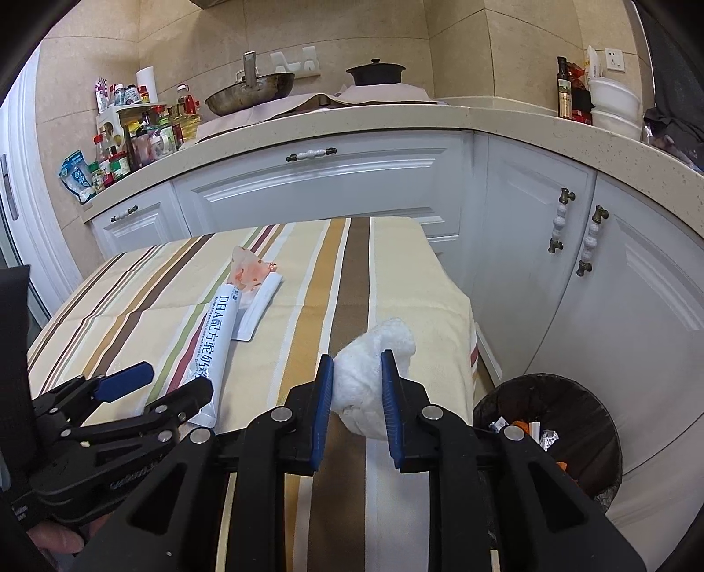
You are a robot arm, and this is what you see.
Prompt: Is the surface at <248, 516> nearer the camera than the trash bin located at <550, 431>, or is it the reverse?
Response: The surface at <248, 516>.

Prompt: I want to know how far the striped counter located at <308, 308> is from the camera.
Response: 9.6 in.

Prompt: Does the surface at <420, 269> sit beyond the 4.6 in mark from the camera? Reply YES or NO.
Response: YES.

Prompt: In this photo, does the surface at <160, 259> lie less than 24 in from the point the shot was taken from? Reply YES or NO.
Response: YES.

